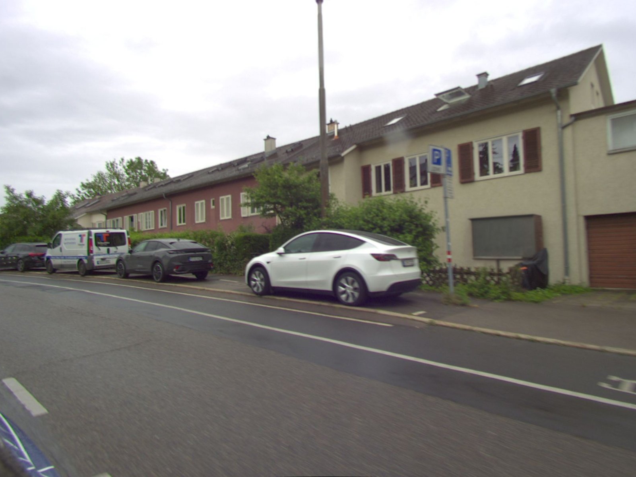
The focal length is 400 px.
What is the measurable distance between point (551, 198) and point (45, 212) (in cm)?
3135

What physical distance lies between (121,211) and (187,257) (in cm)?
2554

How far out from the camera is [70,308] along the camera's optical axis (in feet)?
29.8

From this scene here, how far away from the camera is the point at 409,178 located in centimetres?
1656

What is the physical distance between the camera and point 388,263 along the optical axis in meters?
7.90

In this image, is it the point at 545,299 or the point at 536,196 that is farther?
the point at 536,196

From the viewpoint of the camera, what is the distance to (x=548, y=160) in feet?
42.0

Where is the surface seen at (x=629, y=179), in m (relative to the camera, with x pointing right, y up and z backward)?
(9.11, 1.69, -11.36)

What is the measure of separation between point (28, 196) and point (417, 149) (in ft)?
90.2

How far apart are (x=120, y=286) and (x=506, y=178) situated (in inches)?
536

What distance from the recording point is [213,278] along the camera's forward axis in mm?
14275

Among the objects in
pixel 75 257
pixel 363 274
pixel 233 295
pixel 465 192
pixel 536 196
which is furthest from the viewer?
pixel 75 257

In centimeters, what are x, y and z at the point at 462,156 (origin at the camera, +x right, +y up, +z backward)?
(543, 297, -1472)

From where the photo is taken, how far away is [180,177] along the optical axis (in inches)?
1330

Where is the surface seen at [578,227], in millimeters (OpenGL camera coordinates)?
(8155, 350, -12225)

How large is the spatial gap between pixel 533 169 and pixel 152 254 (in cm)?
1321

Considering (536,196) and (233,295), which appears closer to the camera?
(233,295)

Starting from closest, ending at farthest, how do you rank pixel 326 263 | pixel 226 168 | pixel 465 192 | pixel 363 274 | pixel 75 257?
pixel 363 274 → pixel 326 263 → pixel 465 192 → pixel 75 257 → pixel 226 168

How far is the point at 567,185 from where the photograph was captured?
40.7 feet

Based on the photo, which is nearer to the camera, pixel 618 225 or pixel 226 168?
pixel 618 225

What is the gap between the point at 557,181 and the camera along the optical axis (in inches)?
496

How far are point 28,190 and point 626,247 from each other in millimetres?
34327

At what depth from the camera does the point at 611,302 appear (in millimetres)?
8040
